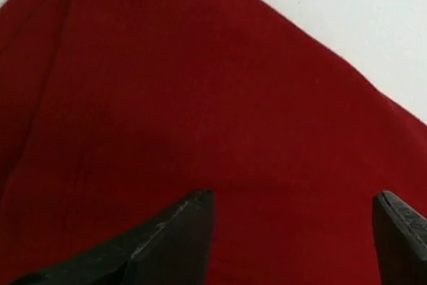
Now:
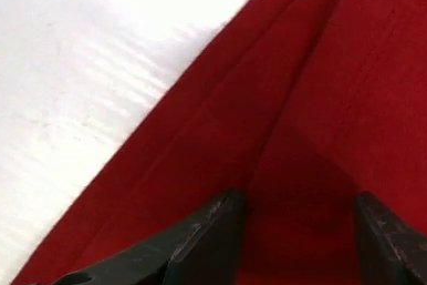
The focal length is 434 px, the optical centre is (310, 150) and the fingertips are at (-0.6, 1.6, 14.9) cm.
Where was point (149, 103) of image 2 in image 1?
out of view
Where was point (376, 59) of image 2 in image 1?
[113, 57]
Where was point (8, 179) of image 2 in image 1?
out of view
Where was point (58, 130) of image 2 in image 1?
out of view
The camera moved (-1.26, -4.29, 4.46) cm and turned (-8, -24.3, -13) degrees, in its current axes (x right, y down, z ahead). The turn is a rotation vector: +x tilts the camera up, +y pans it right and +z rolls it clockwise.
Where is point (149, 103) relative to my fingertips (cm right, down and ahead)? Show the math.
In image 1: out of view, so can't triangulate
Depth ≈ 13.8 cm
Right of the camera = (x - centre x) * depth / focal length = (149 - 310) * 13.8 / 434 = -5.1 cm
Down from the camera = (y - centre y) * depth / focal length = (103 - 150) * 13.8 / 434 = -1.5 cm
From the fingertips = (right, down, depth) - fingertips = (-5.1, -1.5, 13.8) - (-0.6, 1.6, 14.9) = (-4.5, -3.1, -1.1) cm
Between the fingers? no
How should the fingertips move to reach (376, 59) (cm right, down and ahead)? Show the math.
In image 1: (113, 57)
Lens distortion: small
With the camera's turn undone = (113, 57) rotated by (8, 24.3, 13) degrees = (335, -19)
Disparity in y = -19 - 59 = -78 px
Pixels from centre = -19 - 150 = -169 px
Depth = (focal length * move down - pixels from centre * move ahead) / disparity = (434 * (-4.29) - (-169) * 4.46) / (-78) = (-1861.86 - (-753.74)) / (-78) = -1108.12 / (-78) = 14.2 cm
Right of the camera = (x - centre x) * depth / focal length = (376 - 310) * 14.2 / 434 = 2.2 cm
Down from the camera = (y - centre y) * depth / focal length = (59 - 150) * 14.2 / 434 = -3.0 cm
From the fingertips = (right, down, depth) - fingertips = (2.2, -3.0, 14.2) - (-0.6, 1.6, 14.9) = (2.8, -4.6, -0.7) cm
Between the fingers? no
